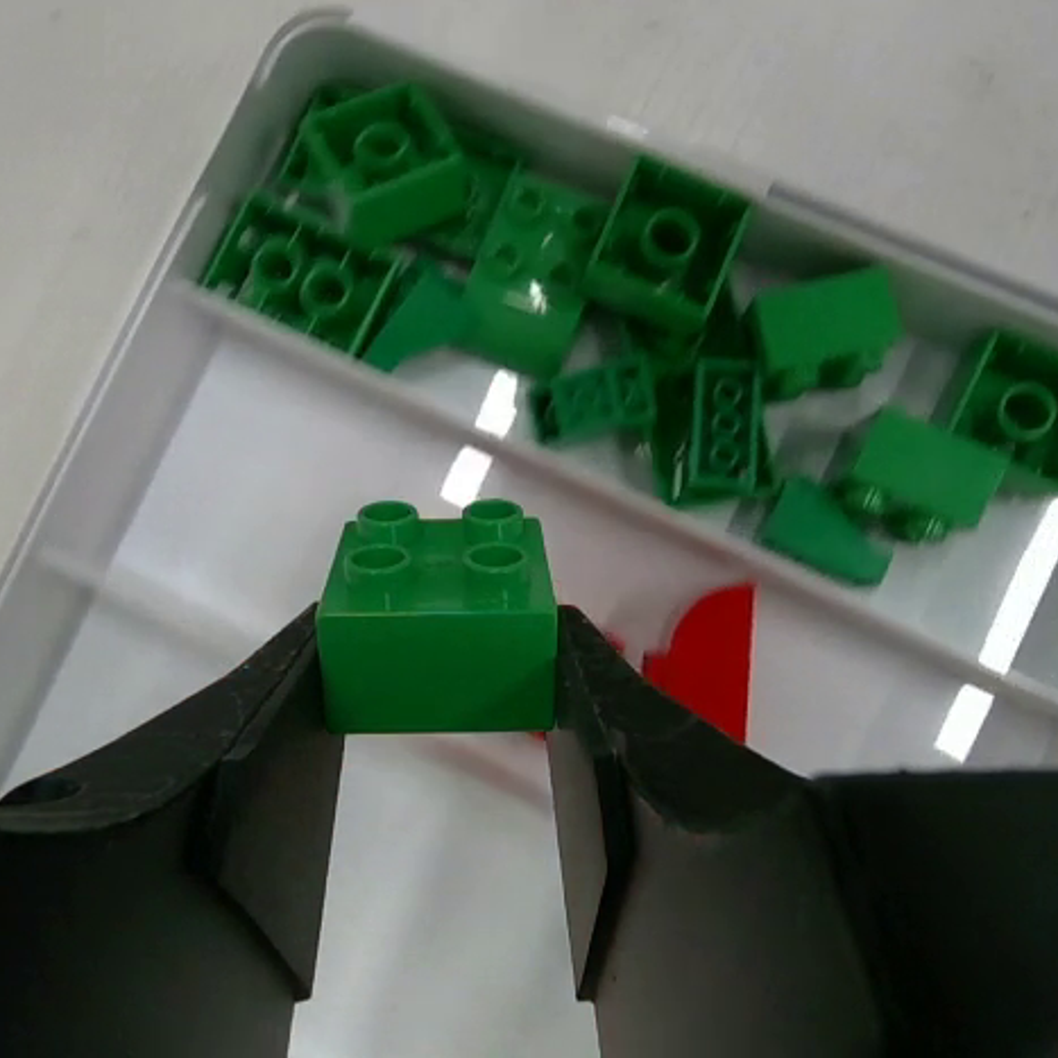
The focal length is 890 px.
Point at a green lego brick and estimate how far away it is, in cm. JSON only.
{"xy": [438, 610], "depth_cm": 11.5}
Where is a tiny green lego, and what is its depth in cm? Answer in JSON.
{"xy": [825, 331], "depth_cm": 21.3}
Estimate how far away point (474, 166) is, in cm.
24.7
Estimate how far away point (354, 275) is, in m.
0.241
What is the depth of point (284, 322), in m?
0.243
